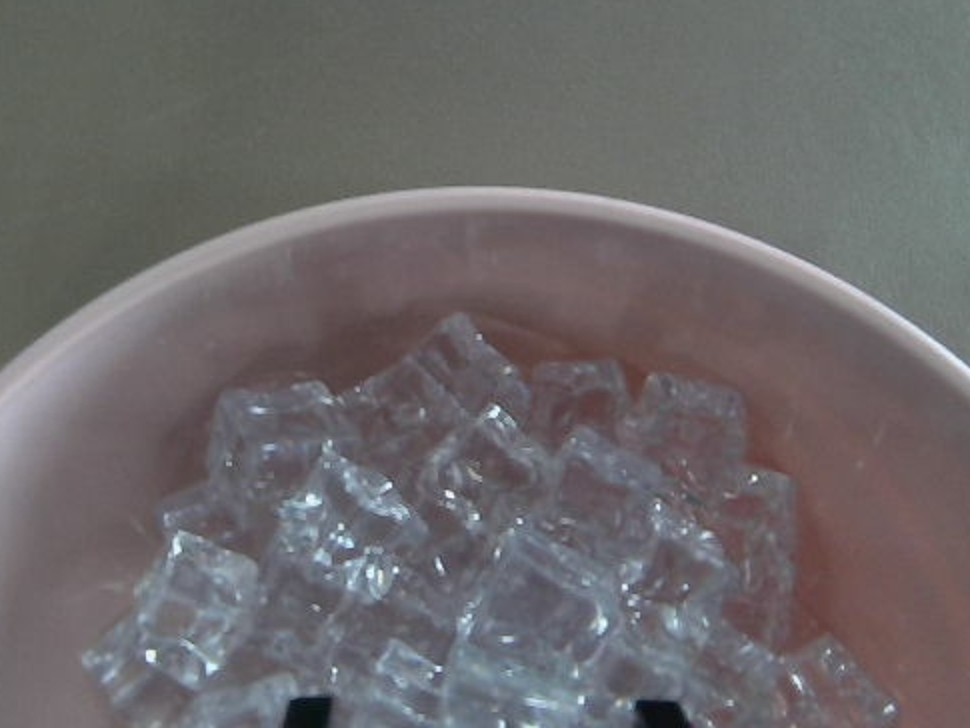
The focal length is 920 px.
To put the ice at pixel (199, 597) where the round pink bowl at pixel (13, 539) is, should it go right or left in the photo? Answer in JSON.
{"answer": "left"}
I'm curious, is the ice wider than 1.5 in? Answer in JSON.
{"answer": false}
